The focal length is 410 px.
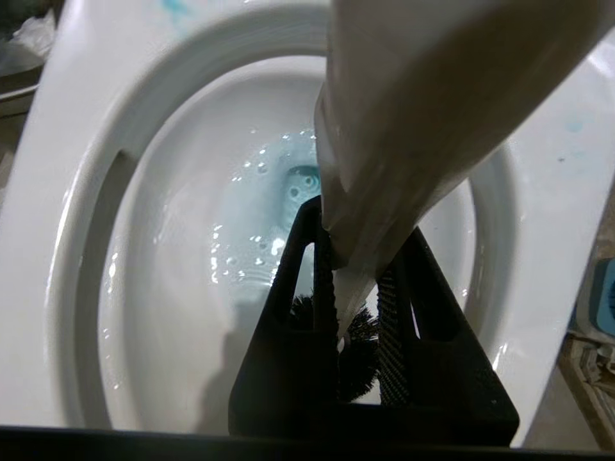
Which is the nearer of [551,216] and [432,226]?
[551,216]

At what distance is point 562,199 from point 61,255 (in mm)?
327

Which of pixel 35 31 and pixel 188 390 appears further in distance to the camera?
pixel 35 31

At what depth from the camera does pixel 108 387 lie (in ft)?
0.909

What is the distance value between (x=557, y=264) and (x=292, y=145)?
0.249m

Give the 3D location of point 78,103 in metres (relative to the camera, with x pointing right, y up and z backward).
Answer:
(-0.144, 0.080, -0.259)

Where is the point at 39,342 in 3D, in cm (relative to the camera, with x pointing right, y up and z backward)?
(-15.4, -6.4, -23.5)

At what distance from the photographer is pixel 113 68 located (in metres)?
0.263

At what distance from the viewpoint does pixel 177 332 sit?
35.1 centimetres

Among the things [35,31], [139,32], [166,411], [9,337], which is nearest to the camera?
[9,337]

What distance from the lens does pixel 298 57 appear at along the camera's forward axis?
1.092 feet

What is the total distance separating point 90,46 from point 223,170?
5.87 inches

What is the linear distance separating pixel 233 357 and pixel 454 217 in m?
0.231

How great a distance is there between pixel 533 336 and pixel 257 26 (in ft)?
0.942

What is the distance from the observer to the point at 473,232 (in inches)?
13.50

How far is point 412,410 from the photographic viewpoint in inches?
2.65

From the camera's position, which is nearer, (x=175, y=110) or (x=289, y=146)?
(x=175, y=110)

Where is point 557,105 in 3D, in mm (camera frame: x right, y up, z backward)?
(175, 88, -284)

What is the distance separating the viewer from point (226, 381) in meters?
0.351

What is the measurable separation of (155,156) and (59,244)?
0.109 meters

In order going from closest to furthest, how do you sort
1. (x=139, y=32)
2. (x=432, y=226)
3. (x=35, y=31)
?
(x=139, y=32), (x=432, y=226), (x=35, y=31)

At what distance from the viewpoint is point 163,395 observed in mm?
314

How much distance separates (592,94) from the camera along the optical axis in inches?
11.32
